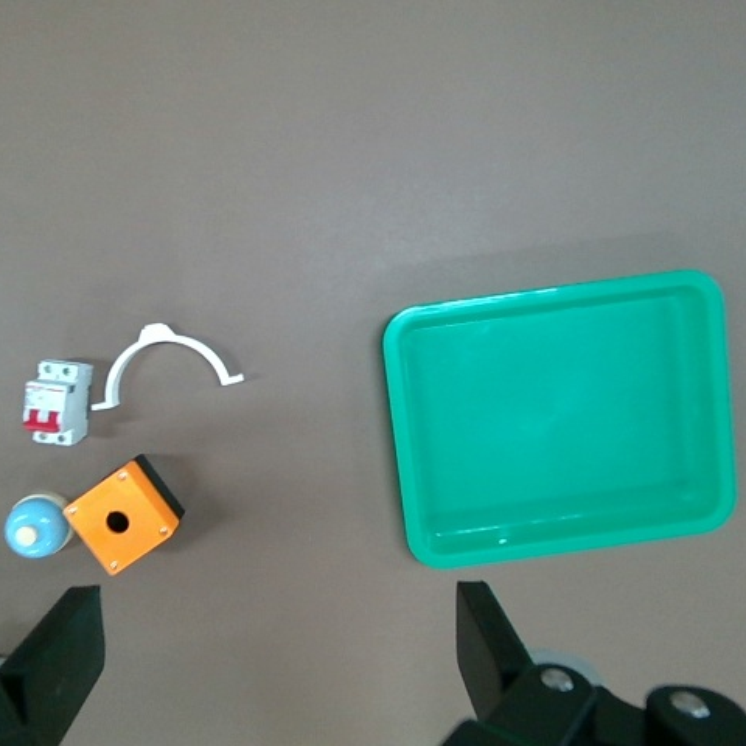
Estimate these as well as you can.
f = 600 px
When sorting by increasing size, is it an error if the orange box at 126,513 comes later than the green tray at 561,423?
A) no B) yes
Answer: B
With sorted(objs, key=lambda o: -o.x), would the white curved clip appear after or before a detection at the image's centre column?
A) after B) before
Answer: A
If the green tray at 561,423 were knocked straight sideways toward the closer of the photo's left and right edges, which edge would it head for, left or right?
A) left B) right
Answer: B
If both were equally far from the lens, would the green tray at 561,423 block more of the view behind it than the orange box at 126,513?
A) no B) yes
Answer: B
